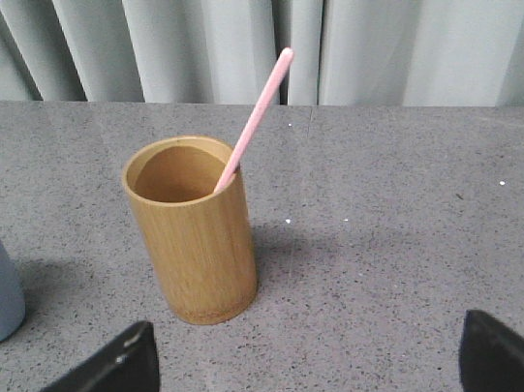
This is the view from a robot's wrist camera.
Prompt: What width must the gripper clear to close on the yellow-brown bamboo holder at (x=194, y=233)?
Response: 7.3 centimetres.

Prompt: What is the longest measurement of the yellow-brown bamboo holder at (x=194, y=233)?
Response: 14.6 centimetres.

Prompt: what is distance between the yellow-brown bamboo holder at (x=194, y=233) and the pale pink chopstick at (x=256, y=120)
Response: 8.4 centimetres.

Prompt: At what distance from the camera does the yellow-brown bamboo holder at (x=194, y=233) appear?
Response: 31.2 centimetres.

